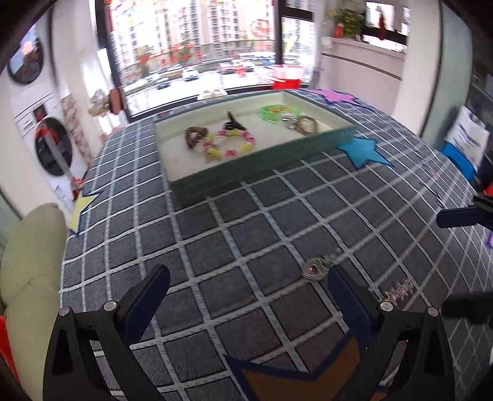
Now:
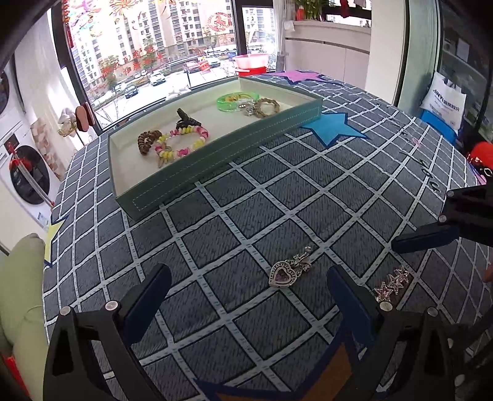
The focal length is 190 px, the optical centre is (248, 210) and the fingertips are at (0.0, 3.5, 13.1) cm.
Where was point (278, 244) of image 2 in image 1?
[312, 245]
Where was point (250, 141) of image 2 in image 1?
[291, 153]
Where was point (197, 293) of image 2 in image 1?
[238, 277]
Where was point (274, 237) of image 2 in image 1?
[309, 238]
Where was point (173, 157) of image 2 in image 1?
[220, 155]
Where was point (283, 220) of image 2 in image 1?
[317, 225]
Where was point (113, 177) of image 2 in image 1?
[163, 163]
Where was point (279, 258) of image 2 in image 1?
[312, 256]
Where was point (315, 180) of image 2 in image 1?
[345, 197]
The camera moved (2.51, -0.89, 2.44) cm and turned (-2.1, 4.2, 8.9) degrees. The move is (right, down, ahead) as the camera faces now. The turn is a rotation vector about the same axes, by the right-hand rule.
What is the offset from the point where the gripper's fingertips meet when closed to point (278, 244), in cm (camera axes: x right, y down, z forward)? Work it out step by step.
In image 1: (312, 245)
Lens distortion: too large to triangulate
Estimated depth ≈ 13.7 cm
Right of the camera = (x − centre x) × depth ÷ focal length = (278 − 248) × 13.7 ÷ 190 = 2.2 cm
Down from the camera = (y − centre y) × depth ÷ focal length = (244 − 210) × 13.7 ÷ 190 = 2.5 cm
Offset = (right, down, depth) − fingertips = (2.2, 2.5, 13.7) − (0.0, 3.5, 13.1) = (2.2, -1.0, 0.6) cm
Between the fingers? maybe
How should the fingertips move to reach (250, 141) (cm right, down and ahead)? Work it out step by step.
In image 1: (291, 153)
Lens distortion: too large to triangulate
Estimated depth ≈ 19.7 cm
Right of the camera ≈ 0.2 cm
Down from the camera ≈ -7.6 cm
Offset = (right, down, depth) − fingertips = (0.2, -7.6, 19.7) − (0.0, 3.5, 13.1) = (0.2, -11.1, 6.6) cm
Between the fingers? no
